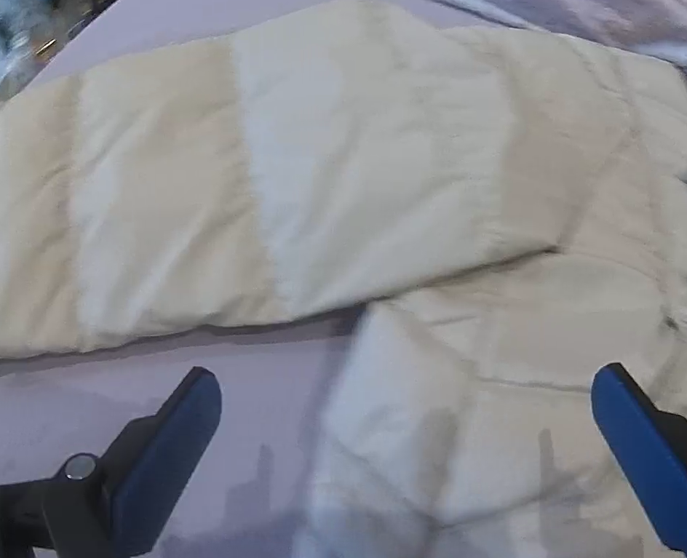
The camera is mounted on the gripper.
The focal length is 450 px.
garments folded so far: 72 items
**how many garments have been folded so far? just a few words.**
72 items so far

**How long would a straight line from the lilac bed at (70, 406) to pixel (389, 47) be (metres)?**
Around 0.24m.

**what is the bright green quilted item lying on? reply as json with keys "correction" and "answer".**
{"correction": "the quilted item is cream, not bright green", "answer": "a pale lilac surface"}

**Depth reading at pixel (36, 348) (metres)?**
0.17m or so.

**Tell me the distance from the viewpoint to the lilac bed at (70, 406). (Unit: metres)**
Looks like 0.17m.

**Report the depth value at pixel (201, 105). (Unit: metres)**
Approximately 0.21m.

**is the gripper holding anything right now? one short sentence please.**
no, its fingers are open and don't seem to be holding anything.

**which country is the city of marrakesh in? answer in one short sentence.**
marrakesh is in morocco.

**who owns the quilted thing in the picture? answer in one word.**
unknown

